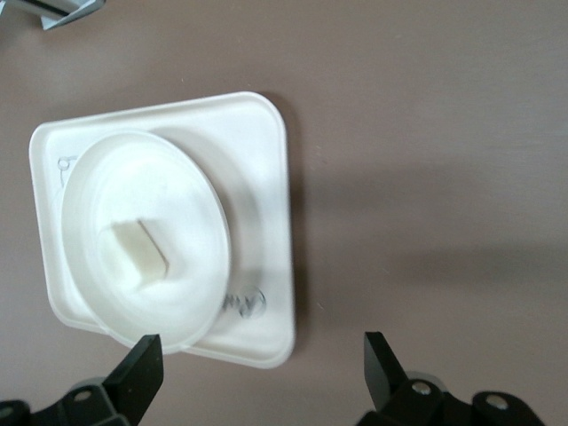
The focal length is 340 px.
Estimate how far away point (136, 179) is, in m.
0.31
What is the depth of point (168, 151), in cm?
28.7
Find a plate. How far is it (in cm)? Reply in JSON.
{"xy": [133, 177], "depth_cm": 31.4}
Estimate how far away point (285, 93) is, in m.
0.25
